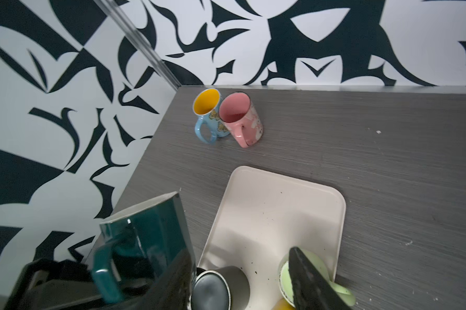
In the camera image, which way should you not move to go from the teal handle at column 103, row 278 toward the pink mug at column 237, row 111, right or left?
Left
If y increases upward from the bottom of the image, is the y of the teal handle minus the y of the pink mug at column 237, row 111 negative or positive?
Negative
Reading the photo as a north-up map, which of the teal handle or the pink mug at column 237, row 111 would you reach first when walking in from its southern edge?
The teal handle
Counting pixel columns from the left edge, does the teal handle come after the middle column?
No
Rebuilding this photo as paper cutout layers, should the light green mug at column 285, row 287 be placed in front of the pink mug at column 237, row 111?
Yes
